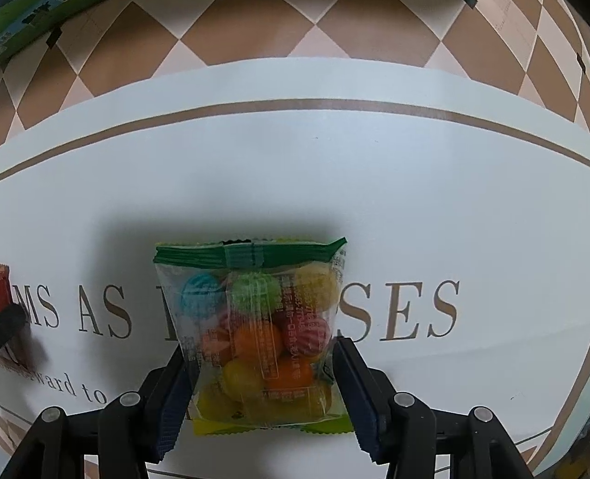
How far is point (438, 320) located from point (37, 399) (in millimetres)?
262

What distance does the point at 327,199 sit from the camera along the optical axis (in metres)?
0.097

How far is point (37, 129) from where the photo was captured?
91 mm

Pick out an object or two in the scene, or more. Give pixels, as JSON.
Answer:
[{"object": "clear candy bag", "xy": [259, 331]}]

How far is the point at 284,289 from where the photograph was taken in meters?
0.084

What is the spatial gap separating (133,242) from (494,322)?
0.160 metres

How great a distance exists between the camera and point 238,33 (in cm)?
8.7

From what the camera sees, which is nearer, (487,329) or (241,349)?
(241,349)

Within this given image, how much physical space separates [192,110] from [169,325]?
0.087 meters

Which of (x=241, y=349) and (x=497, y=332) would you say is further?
(x=497, y=332)

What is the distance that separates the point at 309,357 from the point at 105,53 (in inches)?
5.96

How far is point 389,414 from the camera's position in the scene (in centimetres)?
6.4

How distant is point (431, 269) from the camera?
10.1cm

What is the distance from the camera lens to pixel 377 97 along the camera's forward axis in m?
0.091

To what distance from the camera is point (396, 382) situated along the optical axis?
0.109m

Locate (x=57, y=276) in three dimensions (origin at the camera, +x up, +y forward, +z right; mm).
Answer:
(-15, 103, -115)

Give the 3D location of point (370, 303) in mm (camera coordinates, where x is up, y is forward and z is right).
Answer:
(-24, 103, 29)
